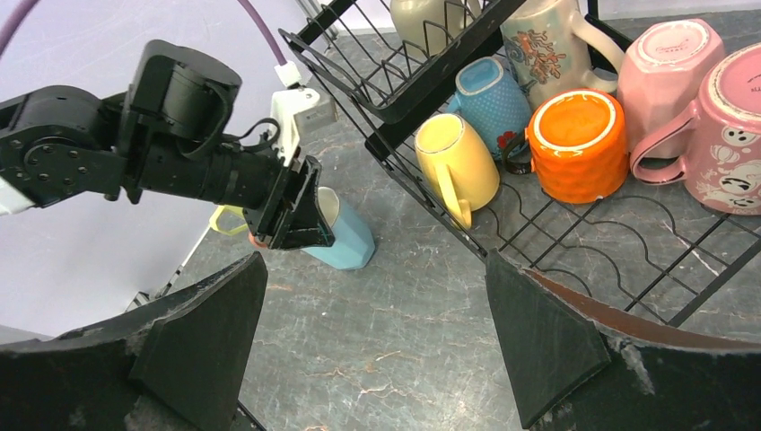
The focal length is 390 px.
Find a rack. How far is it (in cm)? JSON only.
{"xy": [588, 242], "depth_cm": 40.2}
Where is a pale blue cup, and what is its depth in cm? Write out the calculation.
Location: (347, 255)
Edges: (334, 267), (349, 206)
Size in the image = √((349 - 334)² + (267 - 206)²) = 63 px
Actual size ≈ 8.4 cm
Distance = focal length × actual size / size in the image = 390 × 8.4 / 63 = 52.0 cm
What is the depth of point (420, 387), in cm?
42.5
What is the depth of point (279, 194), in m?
0.365
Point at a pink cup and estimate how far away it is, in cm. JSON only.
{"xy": [675, 53], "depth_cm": 31.7}
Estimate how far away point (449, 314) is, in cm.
44.8
